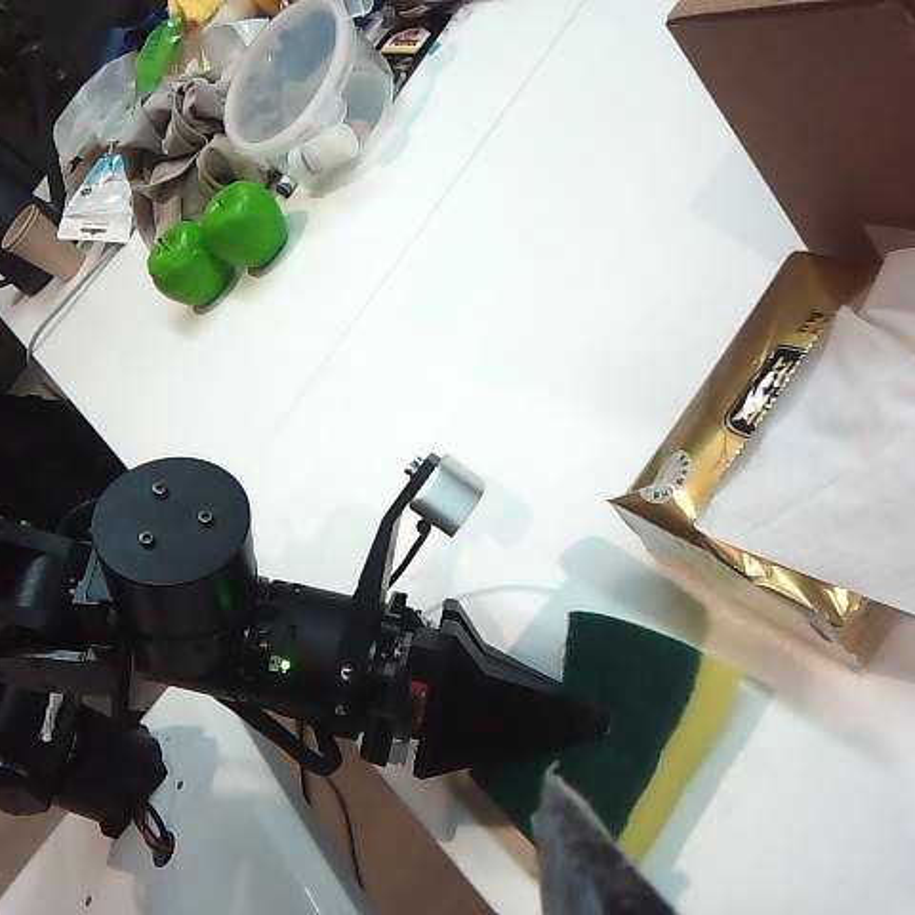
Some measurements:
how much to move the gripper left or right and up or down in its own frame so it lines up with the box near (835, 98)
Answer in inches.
It's 6.6in right and 1.3in up.
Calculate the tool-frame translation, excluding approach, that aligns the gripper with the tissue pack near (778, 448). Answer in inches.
Move 6.6in right and 3.2in down.
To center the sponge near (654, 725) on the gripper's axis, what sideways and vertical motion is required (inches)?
Move 5.2in right and 7.4in down.
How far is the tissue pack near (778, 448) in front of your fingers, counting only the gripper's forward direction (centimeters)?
The tissue pack near (778, 448): 21.3cm.
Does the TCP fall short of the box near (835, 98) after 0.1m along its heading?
yes
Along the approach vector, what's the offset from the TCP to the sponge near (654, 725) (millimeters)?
Still 176mm.
